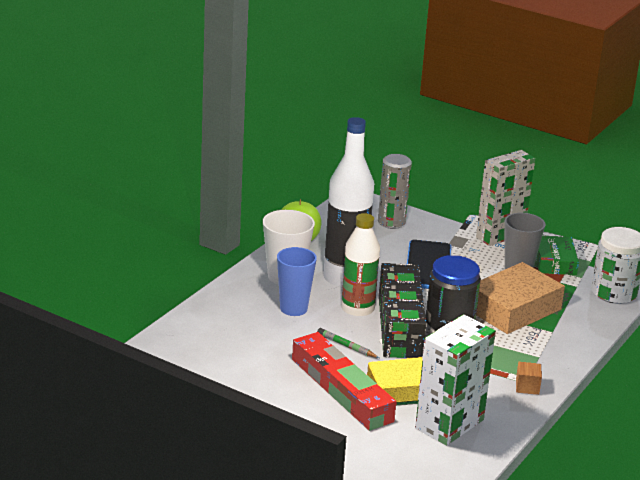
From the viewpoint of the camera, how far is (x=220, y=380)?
243.6 cm

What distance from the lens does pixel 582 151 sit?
4.784 meters

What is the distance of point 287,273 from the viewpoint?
2.565m

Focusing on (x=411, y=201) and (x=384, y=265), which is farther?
(x=411, y=201)

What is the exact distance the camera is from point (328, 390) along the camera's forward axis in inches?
95.19

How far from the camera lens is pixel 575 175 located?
15.215 ft

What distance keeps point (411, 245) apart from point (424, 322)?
35.9 cm

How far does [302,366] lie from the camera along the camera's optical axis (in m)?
2.471

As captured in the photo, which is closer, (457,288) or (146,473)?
(146,473)

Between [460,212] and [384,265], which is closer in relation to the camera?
[384,265]

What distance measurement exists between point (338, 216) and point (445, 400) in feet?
1.555

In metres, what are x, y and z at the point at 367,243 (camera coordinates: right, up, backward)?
(0.078, -0.006, -2.564)

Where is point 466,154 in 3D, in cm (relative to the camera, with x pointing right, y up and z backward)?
(44.5, 26.0, -472.0)

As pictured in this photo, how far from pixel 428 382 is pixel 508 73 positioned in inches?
106.68

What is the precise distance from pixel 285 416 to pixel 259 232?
2511 mm

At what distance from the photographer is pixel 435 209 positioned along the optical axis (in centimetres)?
439.9

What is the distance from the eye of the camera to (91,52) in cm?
523.8
